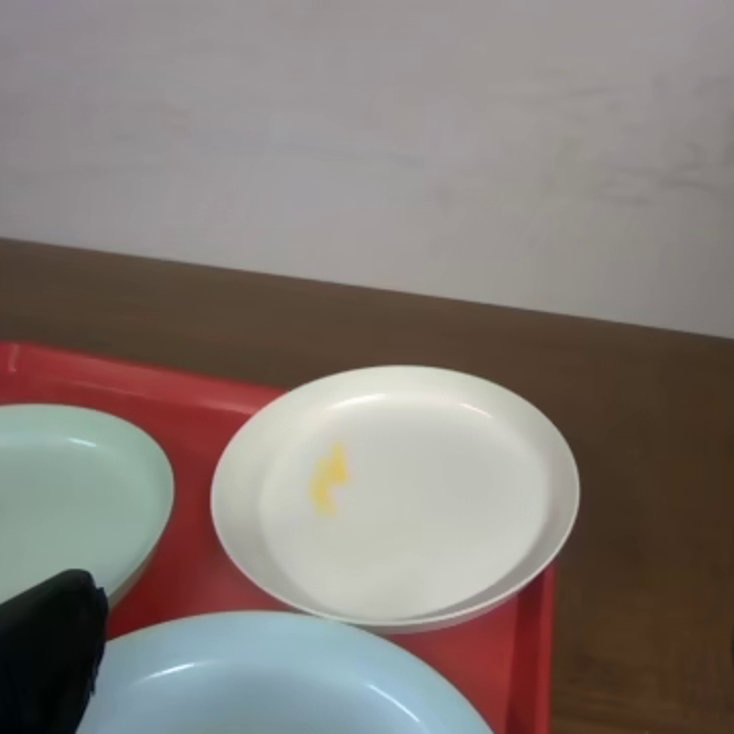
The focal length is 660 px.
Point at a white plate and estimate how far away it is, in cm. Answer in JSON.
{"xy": [396, 488], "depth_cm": 35.9}
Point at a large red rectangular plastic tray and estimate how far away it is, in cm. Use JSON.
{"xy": [488, 653], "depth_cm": 28.3}
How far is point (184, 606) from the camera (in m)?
0.293
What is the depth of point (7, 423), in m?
0.377
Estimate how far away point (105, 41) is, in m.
0.576
